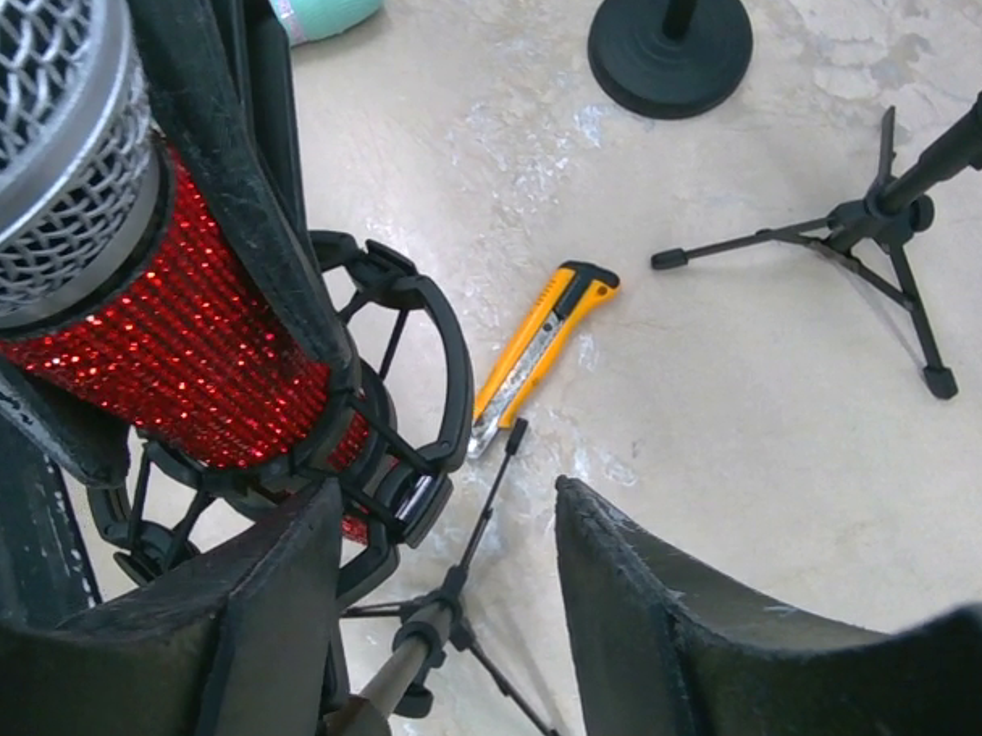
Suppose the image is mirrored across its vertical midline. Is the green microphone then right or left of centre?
right
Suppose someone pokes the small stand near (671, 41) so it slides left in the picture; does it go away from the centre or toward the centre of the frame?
toward the centre
